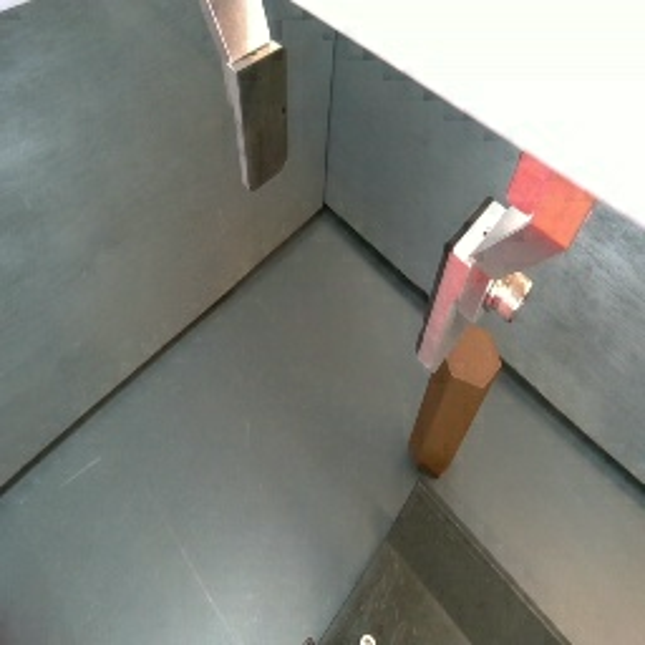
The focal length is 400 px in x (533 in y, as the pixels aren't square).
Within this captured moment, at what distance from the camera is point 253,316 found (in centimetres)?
35.5

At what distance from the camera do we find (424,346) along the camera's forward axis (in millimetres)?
128

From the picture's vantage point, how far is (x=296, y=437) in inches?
11.92

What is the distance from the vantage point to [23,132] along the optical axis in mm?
275

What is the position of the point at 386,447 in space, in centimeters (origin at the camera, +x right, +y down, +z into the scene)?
(5.4, 6.9, 29.9)

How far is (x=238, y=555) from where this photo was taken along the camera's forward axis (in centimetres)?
26.4

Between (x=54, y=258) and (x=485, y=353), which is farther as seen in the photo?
(x=54, y=258)

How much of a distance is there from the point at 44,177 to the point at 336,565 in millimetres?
291

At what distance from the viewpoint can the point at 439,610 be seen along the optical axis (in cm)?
24.3

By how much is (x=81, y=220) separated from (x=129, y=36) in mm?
115

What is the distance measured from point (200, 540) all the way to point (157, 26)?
30.0 cm

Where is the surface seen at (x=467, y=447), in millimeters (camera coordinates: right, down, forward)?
(116, 70, 299)

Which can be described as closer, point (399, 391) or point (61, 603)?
point (61, 603)

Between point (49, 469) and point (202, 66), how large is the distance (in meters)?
0.271

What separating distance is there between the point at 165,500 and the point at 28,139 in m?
0.215

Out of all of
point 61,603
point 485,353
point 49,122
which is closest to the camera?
point 485,353

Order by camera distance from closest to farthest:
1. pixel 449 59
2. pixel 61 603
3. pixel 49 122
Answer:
pixel 449 59
pixel 61 603
pixel 49 122

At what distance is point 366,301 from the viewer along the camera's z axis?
1.192 feet

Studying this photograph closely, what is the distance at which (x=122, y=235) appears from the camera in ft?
1.017

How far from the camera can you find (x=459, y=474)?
0.948 feet

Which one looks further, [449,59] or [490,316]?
[490,316]

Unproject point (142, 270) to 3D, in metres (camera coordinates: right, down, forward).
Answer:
(-0.140, -0.033, 0.319)

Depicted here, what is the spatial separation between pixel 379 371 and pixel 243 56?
23.9 centimetres
